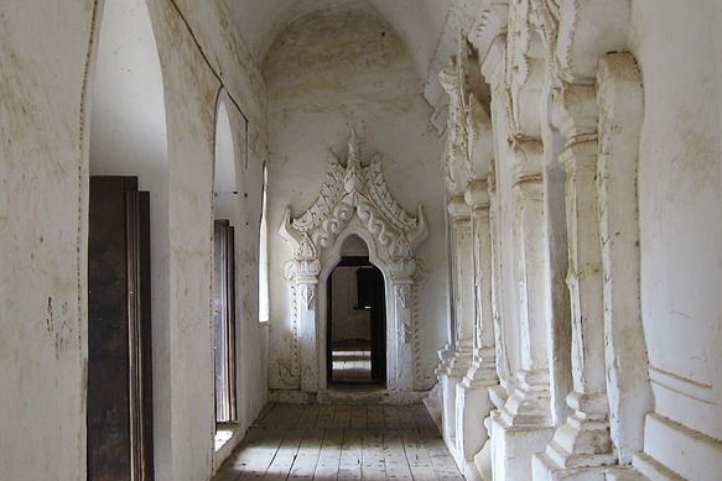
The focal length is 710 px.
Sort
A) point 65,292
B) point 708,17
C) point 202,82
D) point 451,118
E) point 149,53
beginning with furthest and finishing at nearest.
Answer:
1. point 451,118
2. point 202,82
3. point 149,53
4. point 65,292
5. point 708,17

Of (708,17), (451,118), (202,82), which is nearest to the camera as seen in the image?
(708,17)

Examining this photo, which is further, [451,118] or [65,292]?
[451,118]

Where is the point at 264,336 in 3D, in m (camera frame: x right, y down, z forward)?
(-1.19, 1.19, 8.68)

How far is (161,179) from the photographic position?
4109 millimetres

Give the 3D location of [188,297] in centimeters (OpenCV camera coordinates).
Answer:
(-114, 38, 463)

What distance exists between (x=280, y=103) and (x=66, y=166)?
22.0 feet

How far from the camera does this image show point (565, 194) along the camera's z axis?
11.1ft

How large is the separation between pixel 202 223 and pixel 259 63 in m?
3.89

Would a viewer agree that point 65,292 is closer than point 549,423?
Yes

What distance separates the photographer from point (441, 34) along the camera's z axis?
20.9 ft

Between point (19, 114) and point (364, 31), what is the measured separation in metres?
7.45

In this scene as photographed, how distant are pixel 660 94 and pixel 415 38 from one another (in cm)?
592

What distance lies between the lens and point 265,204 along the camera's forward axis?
29.6 feet

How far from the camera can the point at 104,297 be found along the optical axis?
391cm

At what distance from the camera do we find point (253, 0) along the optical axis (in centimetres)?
700

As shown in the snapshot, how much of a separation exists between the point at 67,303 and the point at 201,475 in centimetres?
265

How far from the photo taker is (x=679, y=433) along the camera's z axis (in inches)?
91.3

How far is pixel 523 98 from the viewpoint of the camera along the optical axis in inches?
159

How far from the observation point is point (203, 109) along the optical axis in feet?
17.0

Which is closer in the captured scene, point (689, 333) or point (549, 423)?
point (689, 333)

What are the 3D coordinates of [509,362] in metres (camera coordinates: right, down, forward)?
(0.98, 0.81, 4.74)

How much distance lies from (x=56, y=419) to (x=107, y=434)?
1560mm
